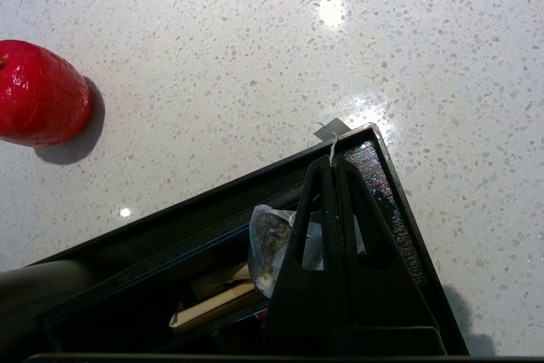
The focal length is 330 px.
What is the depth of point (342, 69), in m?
0.213
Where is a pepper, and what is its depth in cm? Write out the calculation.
Position in the image: (32, 93)
Edge pixels: (37, 45), (37, 146)
Size in the image = 146 - 45 = 101 px
True size ~ 6.8 cm
Depth = focal length * true size / size in the image = 330 * 6.8 / 101 = 22.2 cm
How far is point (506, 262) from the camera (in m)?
0.190
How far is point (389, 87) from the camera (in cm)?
20.6
